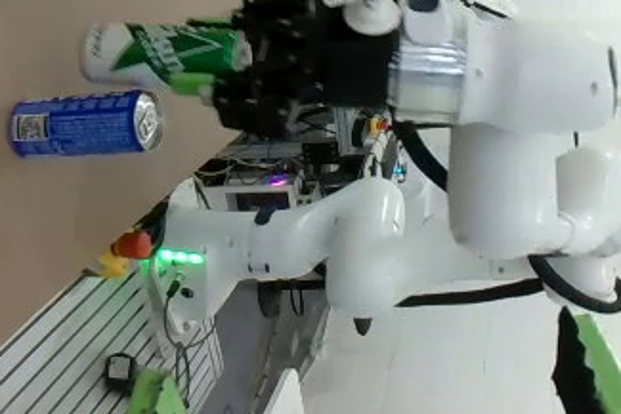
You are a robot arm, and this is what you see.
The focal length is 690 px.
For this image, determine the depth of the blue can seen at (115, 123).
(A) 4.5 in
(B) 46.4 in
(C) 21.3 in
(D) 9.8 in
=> (C)
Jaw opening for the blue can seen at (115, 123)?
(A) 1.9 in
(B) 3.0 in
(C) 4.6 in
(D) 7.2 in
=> (A)
